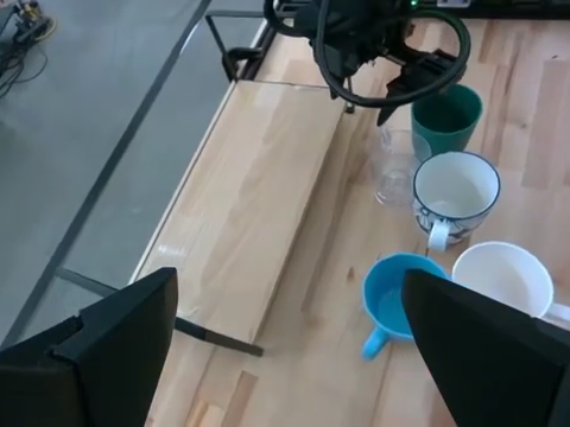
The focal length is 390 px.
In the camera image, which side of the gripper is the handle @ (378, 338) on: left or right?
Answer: right
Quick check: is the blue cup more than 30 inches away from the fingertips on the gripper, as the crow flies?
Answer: no
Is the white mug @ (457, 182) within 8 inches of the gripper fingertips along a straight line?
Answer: no
